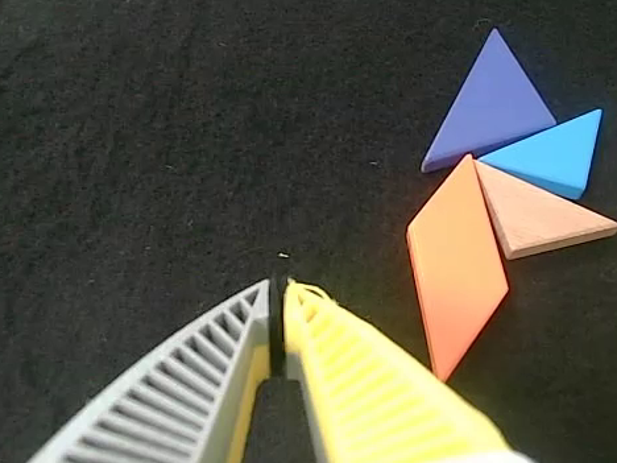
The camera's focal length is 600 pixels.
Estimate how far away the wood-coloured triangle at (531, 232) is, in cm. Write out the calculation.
Actual span ≈ 2.2 cm
Edges: (521, 256), (550, 192)
Span in pixels = √((550 - 521)² + (256 - 192)²) = 70 px
Depth = focal length · actual span / span in pixels = 600 · 2.2 / 70 = 18.9 cm
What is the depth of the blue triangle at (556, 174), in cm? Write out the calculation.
Actual span ≈ 2.3 cm
Edges: (539, 132), (566, 198)
Span in pixels = √((566 - 539)² + (198 - 132)²) = 71 px
Depth = focal length · actual span / span in pixels = 600 · 2.3 / 71 = 19.4 cm
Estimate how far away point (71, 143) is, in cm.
21.8
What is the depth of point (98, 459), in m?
0.08
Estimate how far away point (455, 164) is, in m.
0.20
